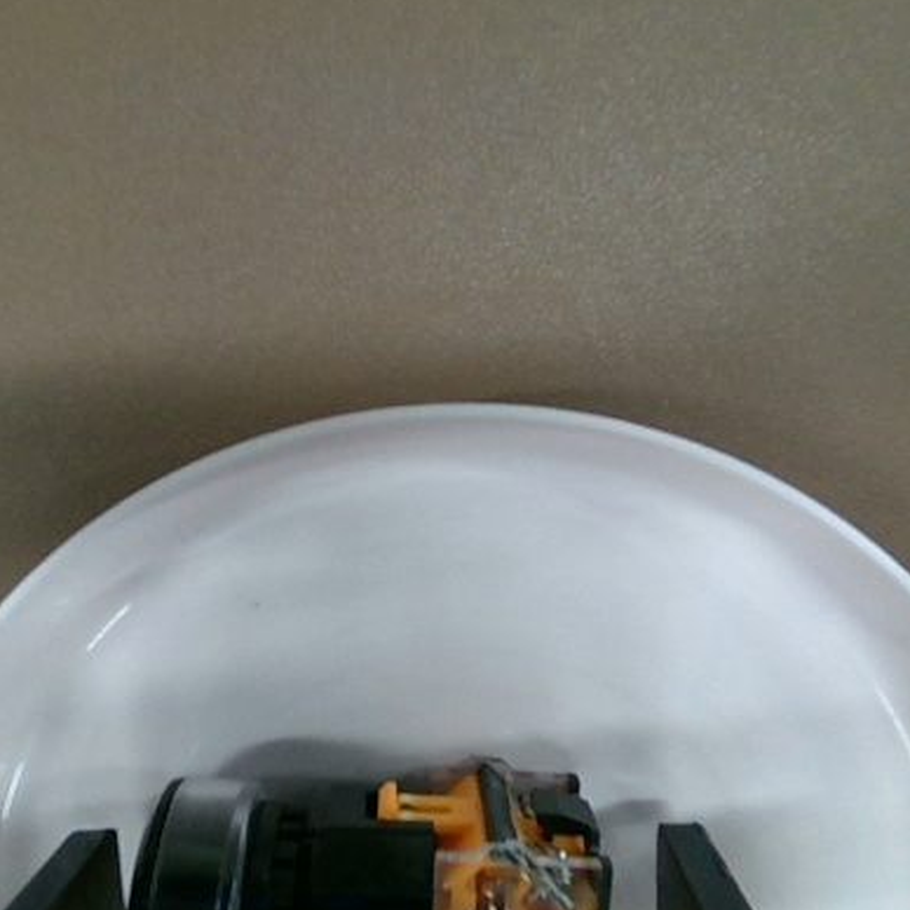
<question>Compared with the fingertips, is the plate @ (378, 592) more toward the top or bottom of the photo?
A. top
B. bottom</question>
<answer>A.</answer>
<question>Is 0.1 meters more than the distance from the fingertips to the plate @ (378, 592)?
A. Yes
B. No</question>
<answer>A.</answer>
